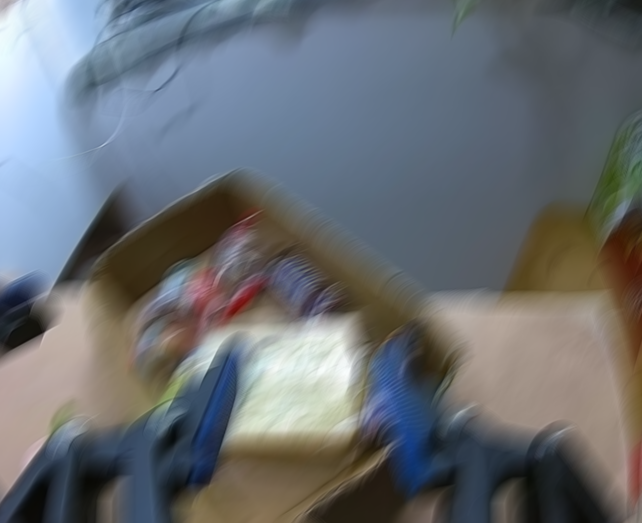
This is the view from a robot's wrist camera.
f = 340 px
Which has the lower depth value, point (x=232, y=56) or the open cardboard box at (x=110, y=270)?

The open cardboard box at (x=110, y=270)

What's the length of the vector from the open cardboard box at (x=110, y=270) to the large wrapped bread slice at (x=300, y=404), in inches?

8.3 inches

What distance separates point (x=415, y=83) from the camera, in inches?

19.0 inches

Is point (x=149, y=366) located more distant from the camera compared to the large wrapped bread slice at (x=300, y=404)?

Yes

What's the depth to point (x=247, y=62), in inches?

19.1 inches

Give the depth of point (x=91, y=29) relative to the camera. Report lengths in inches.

20.5 inches

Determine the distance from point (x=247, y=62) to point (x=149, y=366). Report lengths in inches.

18.8 inches

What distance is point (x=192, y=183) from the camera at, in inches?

27.4 inches

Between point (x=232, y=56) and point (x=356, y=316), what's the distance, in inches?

18.7 inches

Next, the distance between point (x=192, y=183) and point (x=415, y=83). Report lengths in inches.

19.4 inches

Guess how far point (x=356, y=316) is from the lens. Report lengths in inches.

9.1 inches

